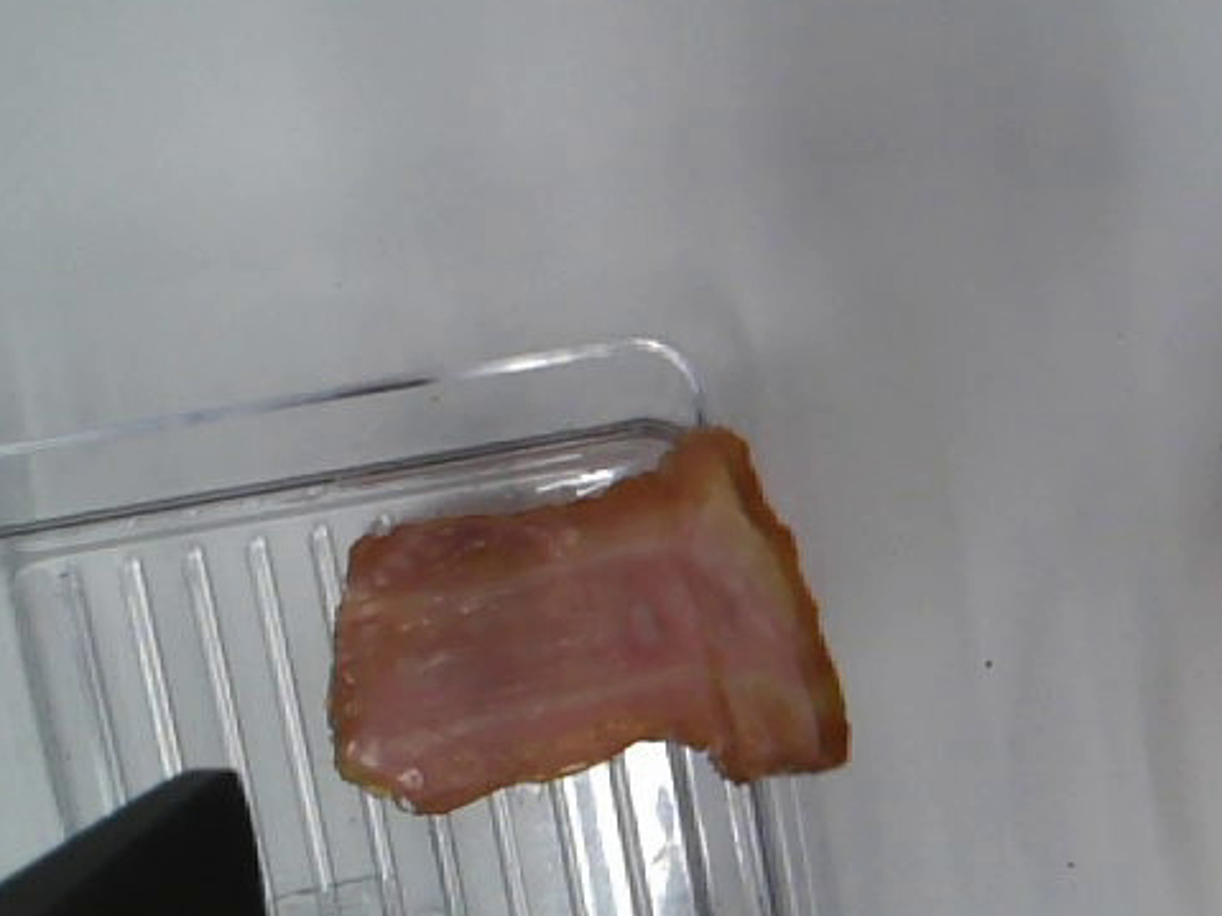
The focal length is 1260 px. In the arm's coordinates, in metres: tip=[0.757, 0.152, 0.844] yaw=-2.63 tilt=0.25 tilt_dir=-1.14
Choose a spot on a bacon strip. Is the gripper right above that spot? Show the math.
Bacon strip: pixel (519, 646)
Spot straight below the gripper: (753, 752)
Error right in the picture ≈ -0.039 m
Error up in the picture ≈ -0.001 m
Picture right, in the arm's axes = (cos(yaw), sin(yaw)) = (cos(-2.63), sin(-2.63)) = (-0.872, -0.490)
Picture up, in the arm's axes = (-sin(yaw), cos(yaw)) = (0.490, -0.872)
Move = error right · picture right + error up · picture up = -0.039 · (-0.872, -0.490) + (-0.001) · (0.490, -0.872) = (0.034, 0.020) m
New position = tip + move = (0.757, 0.152) + (0.034, 0.020) = (0.791, 0.172) m
Length of the move = √(0.034² + 0.020²) = 0.039 m
Lined up (within 0.02 m)? 0.039 ≥ 0.02, so no
